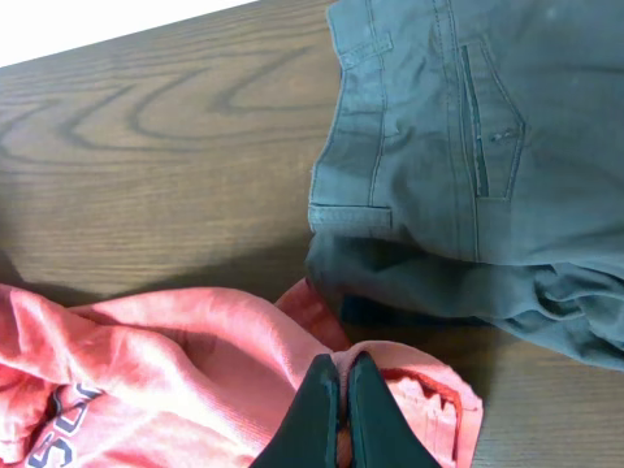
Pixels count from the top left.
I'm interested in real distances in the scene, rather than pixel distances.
pixel 332,320 ↔ pixel 241,134 distance: 8 in
depth of pixel 588,70: 9 in
pixel 165,421 z distance from camera: 14 in
camera range to pixel 103,304: 16 in
pixel 484,421 distance to camera: 12 in
